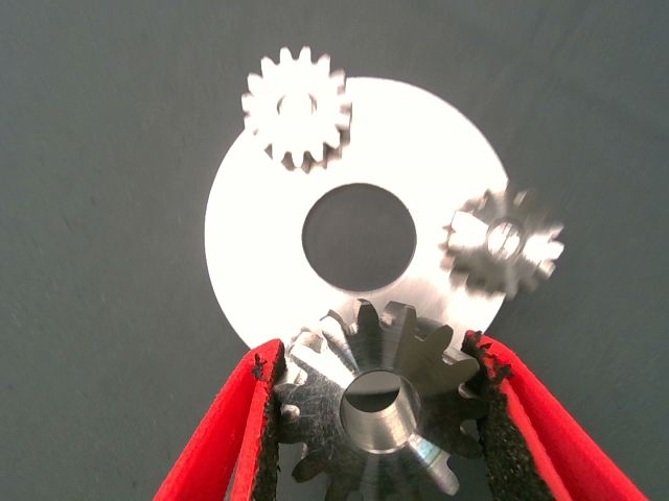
Prompt: To move the view from the smaller gear at (296, 106) over to the silver disc at (414, 148), should the camera pan left or right?
Response: right

Prompt: Which way would a fan aimed from the smaller gear at (296, 106) at the silver disc at (414, 148) push the air, left or right as seen by the camera?
Response: right

Prompt: Suppose a haze effect is added that grows stronger toward the bottom of the picture; which of the larger gear at (393, 448) or the smaller gear at (296, 106) looks hazier?
Response: the larger gear

Prompt: If the arm drove the camera straight at either of the silver disc at (414, 148) or the larger gear at (393, 448) at the same speed, which would leave less time to stop before impact?
Response: the larger gear

